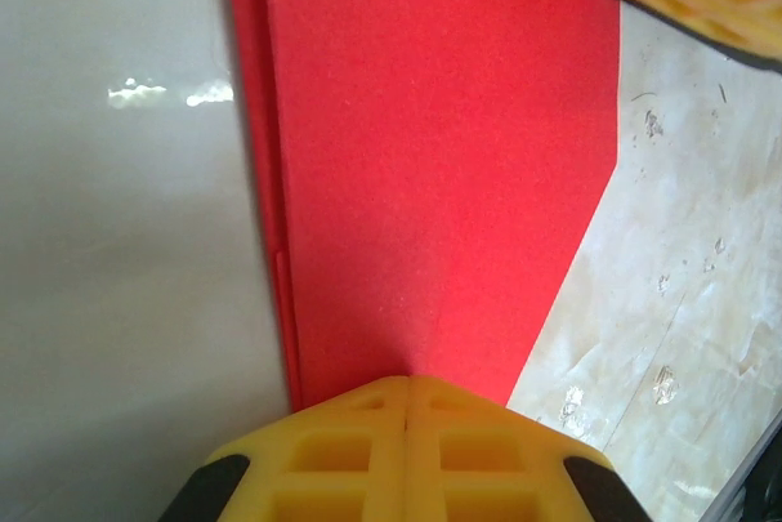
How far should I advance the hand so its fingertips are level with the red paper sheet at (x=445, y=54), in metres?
Approximately 0.02 metres
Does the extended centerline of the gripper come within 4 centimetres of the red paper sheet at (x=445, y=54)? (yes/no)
No
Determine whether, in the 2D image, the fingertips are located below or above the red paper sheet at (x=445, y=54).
Below
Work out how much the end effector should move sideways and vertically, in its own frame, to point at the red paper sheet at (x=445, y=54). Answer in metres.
Right: 0.01 metres; up: 0.06 metres
